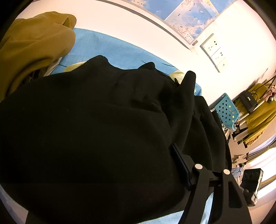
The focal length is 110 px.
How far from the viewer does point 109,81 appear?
0.435ft

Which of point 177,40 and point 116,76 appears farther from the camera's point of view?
point 177,40

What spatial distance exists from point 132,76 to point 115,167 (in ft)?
0.432

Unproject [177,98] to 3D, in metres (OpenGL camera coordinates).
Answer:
(0.060, 0.032, -0.152)

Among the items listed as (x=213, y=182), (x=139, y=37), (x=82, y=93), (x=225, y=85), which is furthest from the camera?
(x=225, y=85)

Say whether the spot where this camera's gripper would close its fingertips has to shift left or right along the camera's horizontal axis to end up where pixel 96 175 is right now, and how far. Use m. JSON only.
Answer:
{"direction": "left", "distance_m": 0.029}

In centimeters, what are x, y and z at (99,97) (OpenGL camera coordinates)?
(-4.3, 2.5, -11.2)

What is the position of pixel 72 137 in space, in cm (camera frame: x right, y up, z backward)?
(-5.4, -1.5, -7.4)

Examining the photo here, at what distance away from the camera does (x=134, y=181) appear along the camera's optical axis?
70 millimetres

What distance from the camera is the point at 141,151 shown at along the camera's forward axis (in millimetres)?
87

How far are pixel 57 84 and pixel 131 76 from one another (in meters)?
0.108

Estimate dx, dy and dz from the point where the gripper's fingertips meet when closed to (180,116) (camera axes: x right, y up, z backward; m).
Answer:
(0.059, 0.039, -0.008)

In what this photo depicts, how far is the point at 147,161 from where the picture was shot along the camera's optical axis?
0.272 ft

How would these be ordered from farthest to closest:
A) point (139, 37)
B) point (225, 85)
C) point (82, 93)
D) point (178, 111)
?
point (225, 85) > point (139, 37) > point (178, 111) > point (82, 93)

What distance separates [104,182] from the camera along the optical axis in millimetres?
62

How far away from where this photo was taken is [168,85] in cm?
18.2

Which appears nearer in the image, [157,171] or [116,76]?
[157,171]

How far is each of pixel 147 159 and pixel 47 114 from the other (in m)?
0.103

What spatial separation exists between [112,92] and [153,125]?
2.48 inches

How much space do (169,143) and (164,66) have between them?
0.314m

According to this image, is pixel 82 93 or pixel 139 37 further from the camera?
pixel 139 37

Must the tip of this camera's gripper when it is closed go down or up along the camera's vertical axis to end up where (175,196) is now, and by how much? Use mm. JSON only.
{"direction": "down", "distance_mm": 32}

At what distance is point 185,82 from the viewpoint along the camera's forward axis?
161mm

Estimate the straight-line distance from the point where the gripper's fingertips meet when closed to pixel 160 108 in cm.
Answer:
5.6

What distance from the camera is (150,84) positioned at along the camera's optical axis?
6.30 inches

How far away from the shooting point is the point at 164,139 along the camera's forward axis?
10.5 cm
